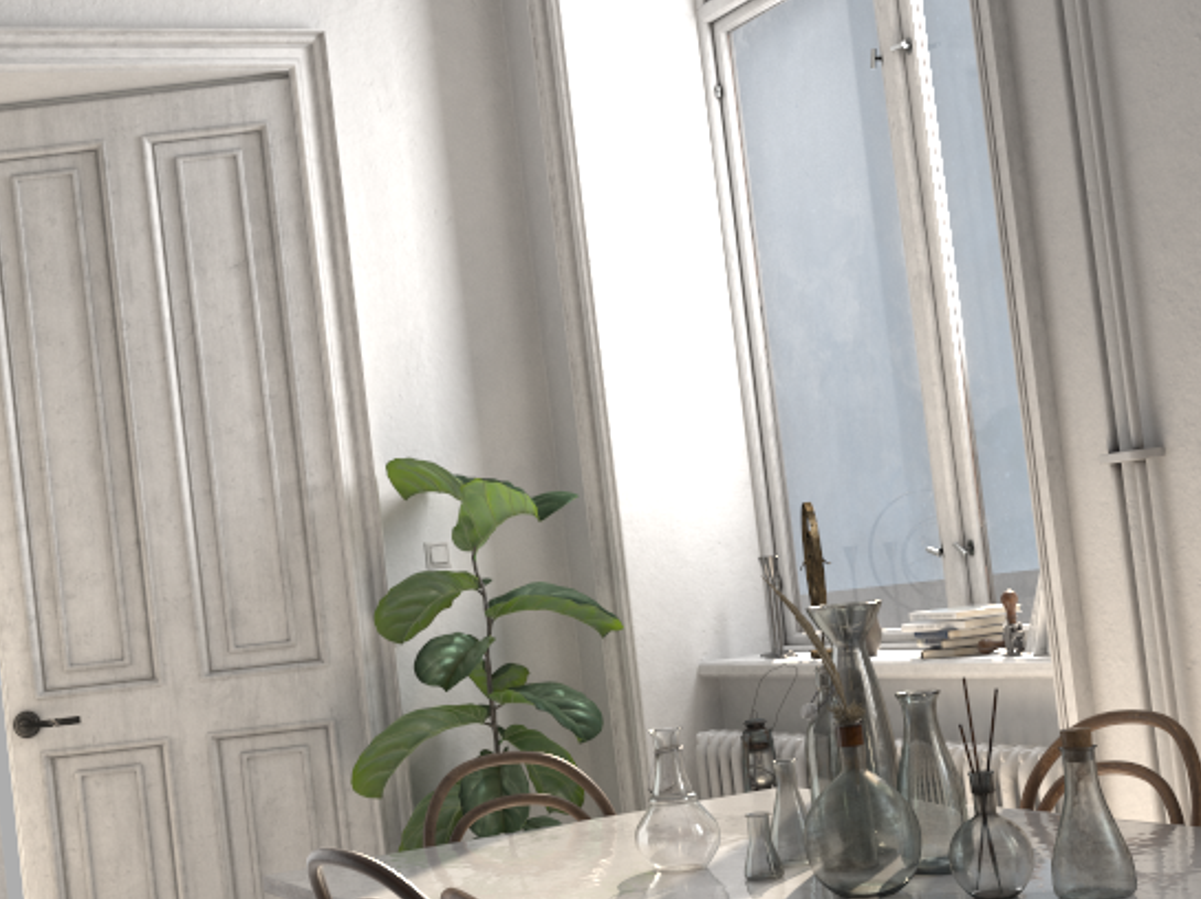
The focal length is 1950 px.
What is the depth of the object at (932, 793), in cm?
277.3
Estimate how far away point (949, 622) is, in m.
4.808
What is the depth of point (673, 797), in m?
2.979
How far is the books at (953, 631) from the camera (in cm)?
482.3
